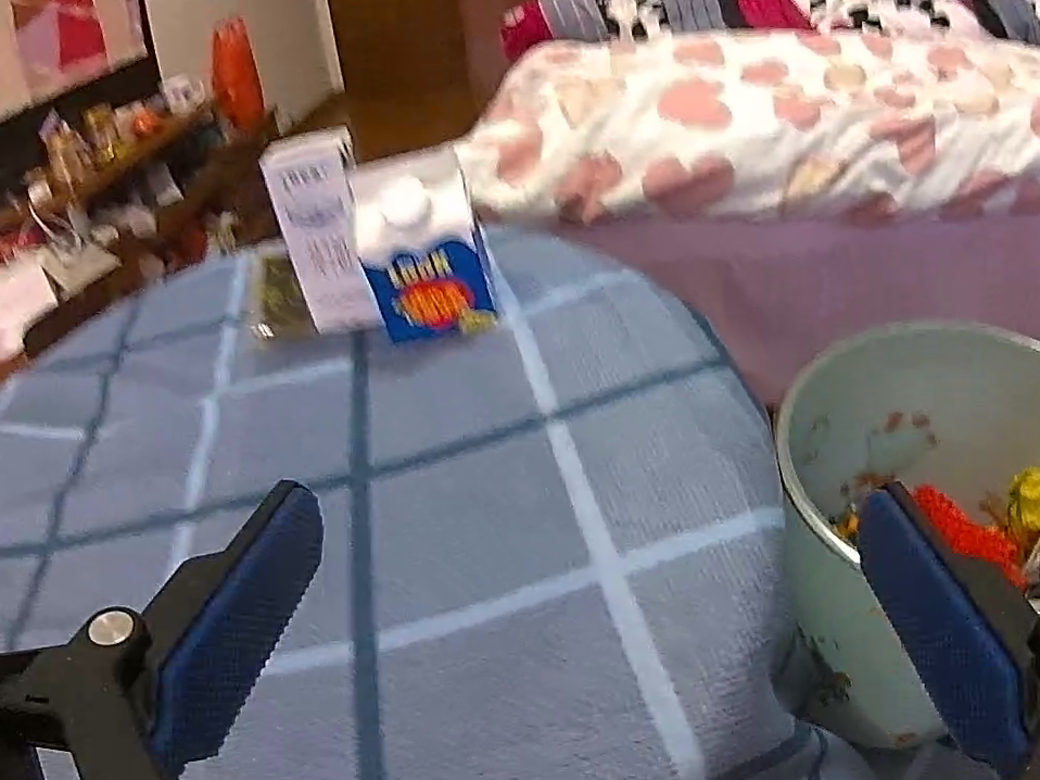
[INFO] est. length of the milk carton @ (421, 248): 11.5 cm.
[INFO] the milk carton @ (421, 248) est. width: 7.4 cm.
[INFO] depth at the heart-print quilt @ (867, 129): 83.1 cm.
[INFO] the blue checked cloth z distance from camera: 18.6 cm.
